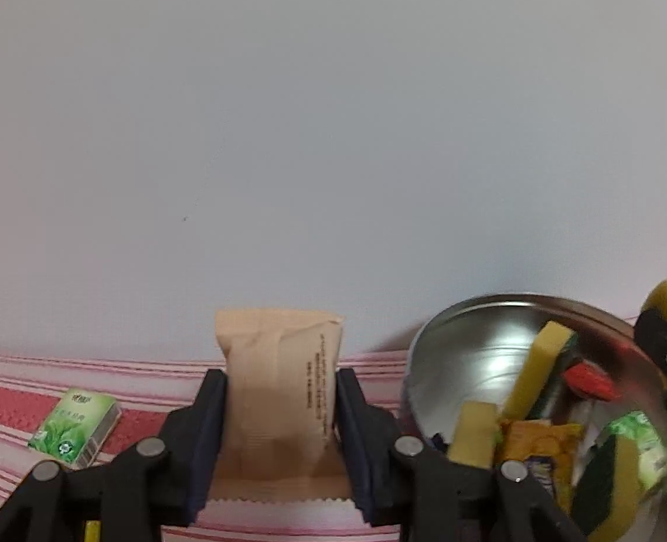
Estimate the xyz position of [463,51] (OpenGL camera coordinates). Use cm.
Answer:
(11.9, 18.7, -25.6)

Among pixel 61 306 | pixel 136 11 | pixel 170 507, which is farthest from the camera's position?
pixel 61 306

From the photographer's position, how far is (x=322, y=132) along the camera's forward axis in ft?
0.902

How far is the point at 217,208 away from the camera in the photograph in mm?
290

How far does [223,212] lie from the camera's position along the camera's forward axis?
0.293 metres

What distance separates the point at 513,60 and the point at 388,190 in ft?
0.590

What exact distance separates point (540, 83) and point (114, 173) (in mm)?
404

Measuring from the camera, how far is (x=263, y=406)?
10.6 centimetres

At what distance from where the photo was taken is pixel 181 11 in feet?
0.701

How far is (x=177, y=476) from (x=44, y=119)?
1.093ft

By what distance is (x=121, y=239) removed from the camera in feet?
0.944

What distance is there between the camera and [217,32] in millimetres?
227

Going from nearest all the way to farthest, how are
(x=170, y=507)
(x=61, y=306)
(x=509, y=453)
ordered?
(x=170, y=507) → (x=509, y=453) → (x=61, y=306)

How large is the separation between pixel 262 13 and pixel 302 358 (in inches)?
10.16

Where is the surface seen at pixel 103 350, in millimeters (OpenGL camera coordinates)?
(-250, -87, -331)

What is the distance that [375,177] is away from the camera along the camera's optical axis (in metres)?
0.296

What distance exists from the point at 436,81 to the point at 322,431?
0.280 meters

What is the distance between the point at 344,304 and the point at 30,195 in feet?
1.094

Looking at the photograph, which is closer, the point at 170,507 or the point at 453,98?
the point at 170,507

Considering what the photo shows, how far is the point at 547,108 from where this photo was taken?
284 millimetres

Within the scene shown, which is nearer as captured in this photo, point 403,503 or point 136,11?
point 403,503

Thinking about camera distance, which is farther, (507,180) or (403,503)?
(507,180)

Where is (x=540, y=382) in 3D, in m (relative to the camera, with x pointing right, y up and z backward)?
(0.169, -0.085, -0.246)
